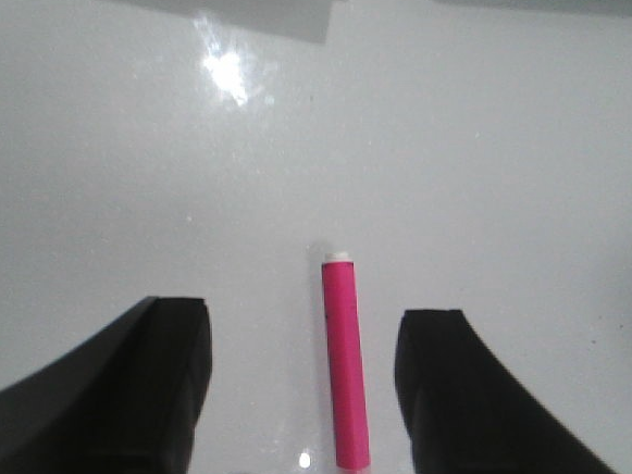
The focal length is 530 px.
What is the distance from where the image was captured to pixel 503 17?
300 mm

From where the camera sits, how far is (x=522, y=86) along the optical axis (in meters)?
0.293

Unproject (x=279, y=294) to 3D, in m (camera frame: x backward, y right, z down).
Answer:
(-0.261, -0.018, 0.028)

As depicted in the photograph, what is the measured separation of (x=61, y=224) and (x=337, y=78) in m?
0.158

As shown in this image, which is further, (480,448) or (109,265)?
(109,265)

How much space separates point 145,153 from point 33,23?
92mm

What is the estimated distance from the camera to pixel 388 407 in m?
0.257

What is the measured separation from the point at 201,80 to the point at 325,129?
70 mm

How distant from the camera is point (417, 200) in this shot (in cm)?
27.6

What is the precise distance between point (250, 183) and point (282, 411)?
0.365 ft

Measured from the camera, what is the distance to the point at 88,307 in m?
0.252

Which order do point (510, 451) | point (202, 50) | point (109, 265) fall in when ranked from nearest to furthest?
point (510, 451)
point (109, 265)
point (202, 50)

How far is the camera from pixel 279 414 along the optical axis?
25.2 cm

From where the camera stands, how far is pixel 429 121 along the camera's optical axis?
11.20 inches

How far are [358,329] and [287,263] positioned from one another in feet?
0.154

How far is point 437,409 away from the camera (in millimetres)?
84

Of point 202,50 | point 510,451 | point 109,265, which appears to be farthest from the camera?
point 202,50

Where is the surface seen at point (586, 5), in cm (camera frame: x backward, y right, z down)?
(-30.7, 15.6, -13.3)

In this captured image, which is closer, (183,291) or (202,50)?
(183,291)

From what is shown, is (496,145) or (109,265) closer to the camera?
(109,265)

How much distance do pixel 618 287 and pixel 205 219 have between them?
21.3cm

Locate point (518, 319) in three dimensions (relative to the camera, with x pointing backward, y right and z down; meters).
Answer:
(-0.270, 0.101, 0.041)

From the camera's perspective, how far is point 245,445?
0.248 m
